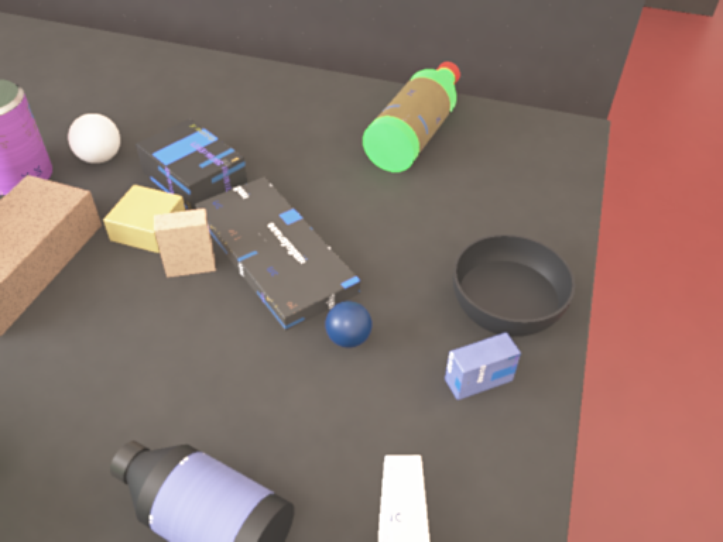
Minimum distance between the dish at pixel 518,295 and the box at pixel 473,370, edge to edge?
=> About 2.1cm
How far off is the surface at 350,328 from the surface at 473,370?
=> About 11.5cm
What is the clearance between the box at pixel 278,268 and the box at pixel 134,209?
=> About 1.2cm
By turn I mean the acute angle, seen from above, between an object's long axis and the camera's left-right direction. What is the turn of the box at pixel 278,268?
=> About 55°
